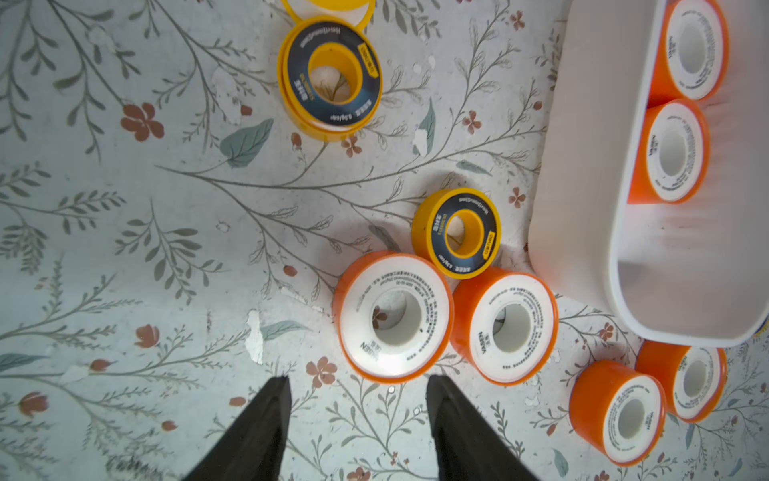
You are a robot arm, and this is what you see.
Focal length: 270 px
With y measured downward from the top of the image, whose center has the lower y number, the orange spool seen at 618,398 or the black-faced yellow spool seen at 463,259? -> The black-faced yellow spool.
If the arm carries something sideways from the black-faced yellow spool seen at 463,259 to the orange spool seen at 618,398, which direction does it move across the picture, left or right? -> Right.
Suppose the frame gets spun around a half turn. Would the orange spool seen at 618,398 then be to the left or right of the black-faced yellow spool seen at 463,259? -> Left.
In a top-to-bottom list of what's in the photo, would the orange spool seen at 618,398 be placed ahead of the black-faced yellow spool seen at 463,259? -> No.
